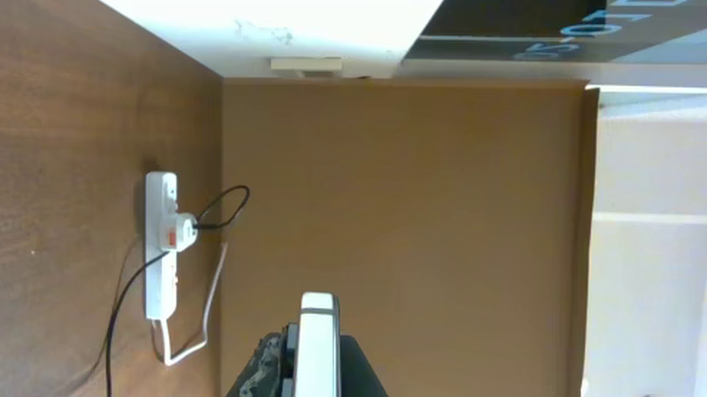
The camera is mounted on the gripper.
Input: What depth would a depth sensor at the camera report for pixel (188,108)?
Output: ~30.5 inches
Input: Depth to pixel (267,169), please.
Output: ~39.9 inches
Input: From the viewpoint of this shot, is pixel (587,250) under 20 inches away?
Output: no
Input: Please determine how far apart pixel (151,192) and pixel (268,16) are.
Output: ~11.0 inches
Input: what depth is pixel (268,16) at
Output: ~20.8 inches
Input: Can you tell how far pixel (158,376) is from the camera?
Output: ~26.6 inches
